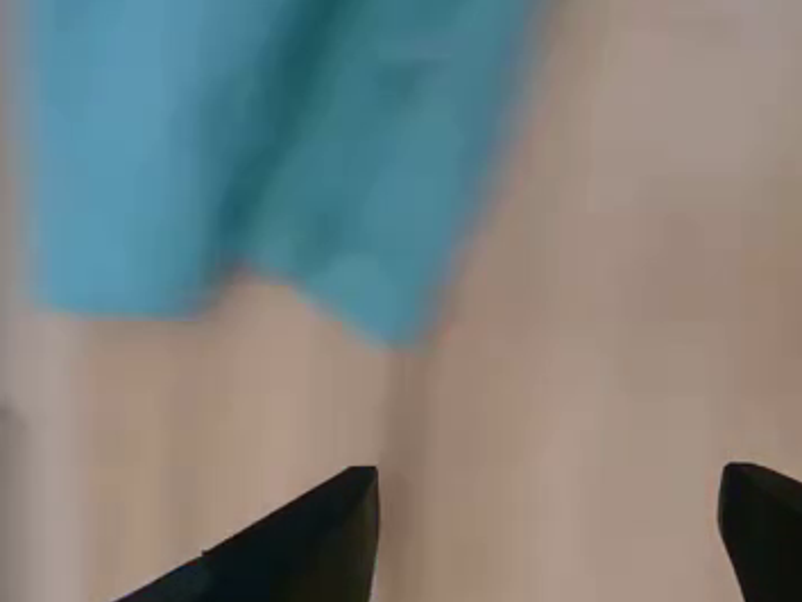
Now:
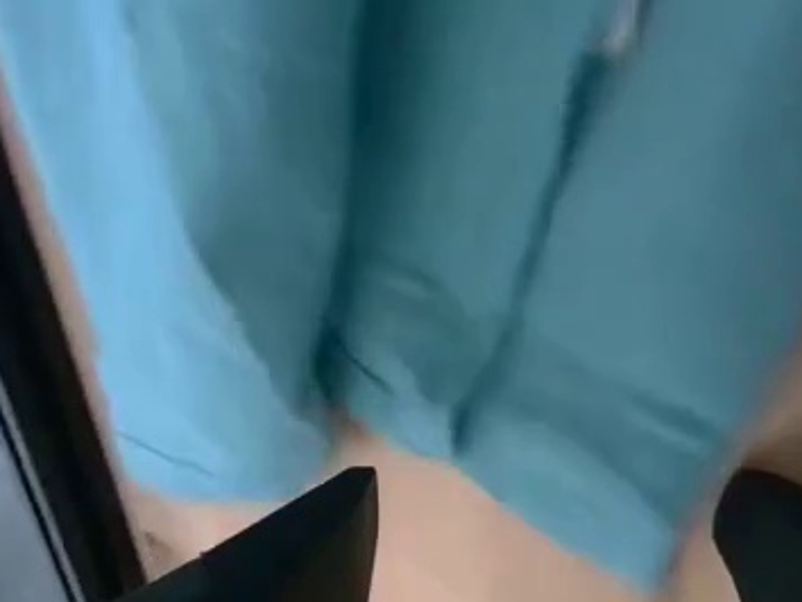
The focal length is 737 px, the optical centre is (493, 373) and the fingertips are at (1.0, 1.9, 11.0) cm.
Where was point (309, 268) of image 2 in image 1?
[244, 161]
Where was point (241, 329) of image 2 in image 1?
[199, 195]
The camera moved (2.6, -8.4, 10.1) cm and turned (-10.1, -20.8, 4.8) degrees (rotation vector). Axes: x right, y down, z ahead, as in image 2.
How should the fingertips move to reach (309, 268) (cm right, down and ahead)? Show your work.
Match in image 1: (244, 161)
Lens distortion: small
With the camera's turn undone = (244, 161) rotated by (10.1, 20.8, -4.8) degrees = (492, 39)
Shift in y = 39 - 268 = -229 px
Pixels from centre = 39 - 373 = -334 px
Depth = (focal length × move down - pixels from centre × move ahead) / shift = (737 × (-8.4) - (-334) × 10.1) / (-229) = (-6190.8 - (-3373.4)) / (-229) = -2817.4 / (-229) = 12.3 cm
Right of the camera = (x - centre x) × depth / focal length = (309 - 493) × 12.3 / 737 = -3.1 cm
Down from the camera = (y - centre y) × depth / focal length = (268 - 373) × 12.3 / 737 = -1.8 cm
From the fingertips = (right, down, depth) - fingertips = (-3.1, -1.8, 12.3) - (1.0, 1.9, 11.0) = (-4.1, -3.7, 1.3) cm
If I closed now, would that point be between the fingertips? no
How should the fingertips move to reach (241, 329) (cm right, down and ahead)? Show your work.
Match in image 1: (199, 195)
Lens distortion: small
With the camera's turn undone = (199, 195) rotated by (10.1, 20.8, -4.8) degrees = (455, 83)
Shift in y = 83 - 329 = -246 px
Pixels from centre = 83 - 373 = -290 px
Depth = (focal length × move down - pixels from centre × move ahead) / shift = (737 × (-8.4) - (-290) × 10.1) / (-246) = (-6190.8 - (-2929)) / (-246) = -3261.8 / (-246) = 13.3 cm
Right of the camera = (x - centre x) × depth / focal length = (241 - 493) × 13.3 / 737 = -4.5 cm
Down from the camera = (y - centre y) × depth / focal length = (329 - 373) × 13.3 / 737 = -0.8 cm
From the fingertips = (right, down, depth) - fingertips = (-4.5, -0.8, 13.3) - (1.0, 1.9, 11.0) = (-5.5, -2.7, 2.3) cm
If I closed now, would that point be between the fingertips? no
